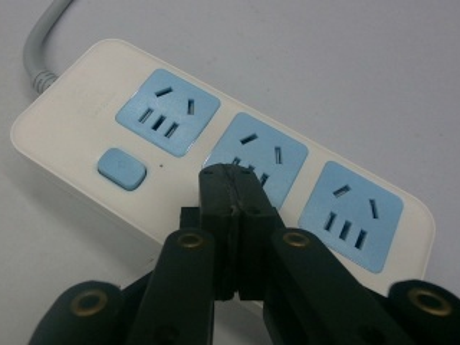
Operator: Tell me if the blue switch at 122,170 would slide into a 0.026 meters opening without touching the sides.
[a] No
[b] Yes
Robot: [b] Yes
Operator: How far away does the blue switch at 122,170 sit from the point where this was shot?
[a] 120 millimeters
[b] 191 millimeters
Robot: [a] 120 millimeters
